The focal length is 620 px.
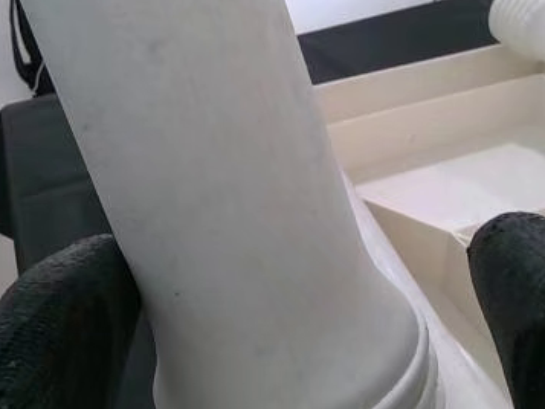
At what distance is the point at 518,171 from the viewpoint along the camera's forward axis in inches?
13.86

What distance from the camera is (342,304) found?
0.308ft

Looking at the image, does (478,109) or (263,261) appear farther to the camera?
(478,109)

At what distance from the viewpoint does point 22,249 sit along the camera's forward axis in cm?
32.3

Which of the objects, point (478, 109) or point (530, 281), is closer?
point (530, 281)

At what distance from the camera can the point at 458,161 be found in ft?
1.222

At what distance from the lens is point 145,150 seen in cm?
8.4

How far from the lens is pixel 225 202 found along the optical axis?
0.088m

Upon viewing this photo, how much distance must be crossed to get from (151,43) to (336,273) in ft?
0.140

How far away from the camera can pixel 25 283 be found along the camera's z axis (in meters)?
0.081

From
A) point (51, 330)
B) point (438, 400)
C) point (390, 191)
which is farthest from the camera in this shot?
point (390, 191)

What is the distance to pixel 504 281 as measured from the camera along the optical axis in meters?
0.089

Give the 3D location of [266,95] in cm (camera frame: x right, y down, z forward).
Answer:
(-0.1, -1.6, 8.8)

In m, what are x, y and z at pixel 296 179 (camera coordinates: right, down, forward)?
(0.003, -0.004, 0.090)

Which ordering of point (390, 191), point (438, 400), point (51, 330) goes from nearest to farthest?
point (51, 330) < point (438, 400) < point (390, 191)

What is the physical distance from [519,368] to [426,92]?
0.320m

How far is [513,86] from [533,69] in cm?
3.0

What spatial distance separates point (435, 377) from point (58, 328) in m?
0.064

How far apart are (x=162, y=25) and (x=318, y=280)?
0.042 meters

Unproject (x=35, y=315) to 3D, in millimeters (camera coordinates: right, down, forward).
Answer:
(-28, 13, 72)

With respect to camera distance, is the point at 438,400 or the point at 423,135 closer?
the point at 438,400

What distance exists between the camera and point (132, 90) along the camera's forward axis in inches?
3.14

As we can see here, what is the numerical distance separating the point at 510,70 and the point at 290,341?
1.187 ft
